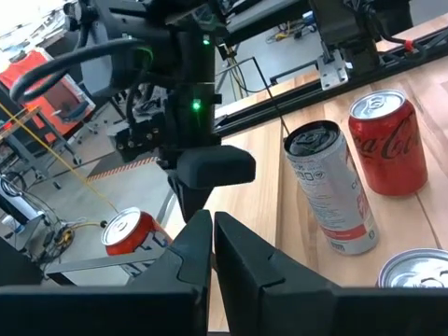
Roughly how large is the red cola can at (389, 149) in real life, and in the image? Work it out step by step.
Actual size: about 13.1 cm
Edges: (375, 91), (401, 195)
Size in pixels = sqrt((401 - 375)^2 + (195 - 91)^2) = 107 px
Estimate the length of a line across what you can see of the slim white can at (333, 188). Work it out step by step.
Actual size: about 5.3 cm
Edges: (308, 200), (358, 177)
Size in pixels = sqrt((358 - 308)^2 + (200 - 177)^2) = 55 px
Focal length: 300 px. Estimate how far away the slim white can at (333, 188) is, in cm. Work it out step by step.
Distance = focal length * actual size / size in pixels = 300 * 5.3 / 55 = 28.9 cm
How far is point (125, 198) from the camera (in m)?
2.894
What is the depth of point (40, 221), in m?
3.412
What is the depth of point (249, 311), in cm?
6.5
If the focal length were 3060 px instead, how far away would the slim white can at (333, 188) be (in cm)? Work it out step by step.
Distance = focal length * actual size / size in pixels = 3060 * 5.3 / 55 = 294.9 cm
